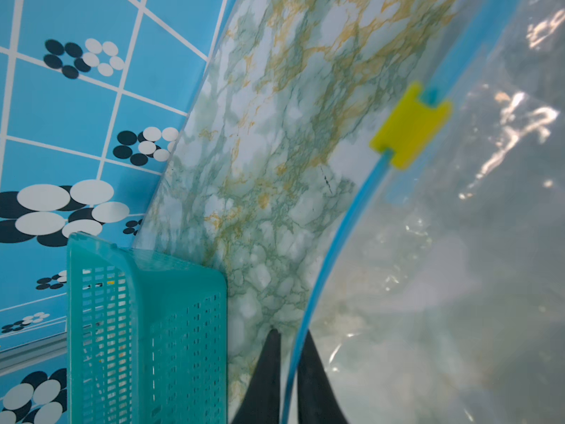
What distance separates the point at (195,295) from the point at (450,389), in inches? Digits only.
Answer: 7.9
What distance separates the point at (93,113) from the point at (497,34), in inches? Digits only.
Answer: 16.2
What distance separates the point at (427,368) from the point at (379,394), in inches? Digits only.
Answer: 1.6
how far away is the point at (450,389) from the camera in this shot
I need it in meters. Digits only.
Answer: 0.140
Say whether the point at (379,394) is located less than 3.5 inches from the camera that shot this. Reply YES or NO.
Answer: NO
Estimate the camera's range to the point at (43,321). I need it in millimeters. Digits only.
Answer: 559
